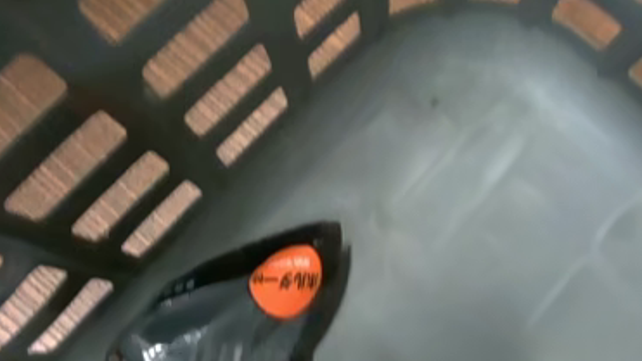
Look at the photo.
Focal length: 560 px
Q: Give the depth of pixel x=397, y=346 relative to the camera. In inches, please.
A: Around 6.7 inches.
Q: Less than 10 inches between the lens and pixel x=308, y=197?
A: Yes.
Q: Of pixel x=426, y=101 and pixel x=158, y=0, which has the smaller depth?
A: Pixel x=158, y=0.
